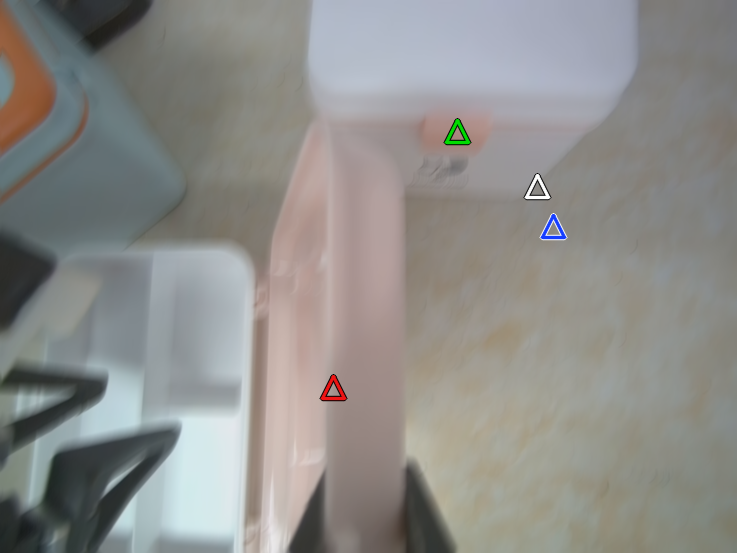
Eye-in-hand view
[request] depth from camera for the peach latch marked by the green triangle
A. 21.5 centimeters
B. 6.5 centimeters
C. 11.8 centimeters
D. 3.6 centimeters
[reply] A
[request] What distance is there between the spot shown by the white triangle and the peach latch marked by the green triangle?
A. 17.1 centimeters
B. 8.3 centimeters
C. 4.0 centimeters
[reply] A
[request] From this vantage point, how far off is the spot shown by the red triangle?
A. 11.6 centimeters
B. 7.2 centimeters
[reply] B
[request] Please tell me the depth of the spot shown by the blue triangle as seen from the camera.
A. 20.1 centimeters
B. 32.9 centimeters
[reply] B
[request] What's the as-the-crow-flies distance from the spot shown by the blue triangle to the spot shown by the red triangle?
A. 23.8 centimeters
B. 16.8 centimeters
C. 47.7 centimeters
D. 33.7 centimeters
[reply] D
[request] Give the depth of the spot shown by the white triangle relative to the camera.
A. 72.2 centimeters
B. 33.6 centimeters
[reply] B
